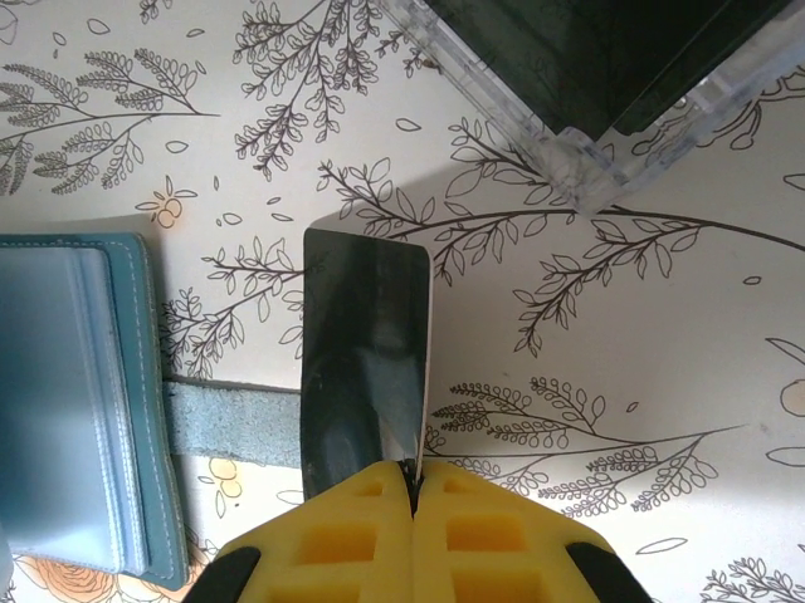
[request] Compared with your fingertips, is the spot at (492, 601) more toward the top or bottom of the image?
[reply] bottom
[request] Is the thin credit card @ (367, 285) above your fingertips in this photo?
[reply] yes
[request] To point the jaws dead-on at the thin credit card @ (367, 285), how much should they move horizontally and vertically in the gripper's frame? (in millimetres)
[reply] 9 millimeters to the left, then 32 millimeters up
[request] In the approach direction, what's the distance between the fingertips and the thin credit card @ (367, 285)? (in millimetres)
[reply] 23 millimeters
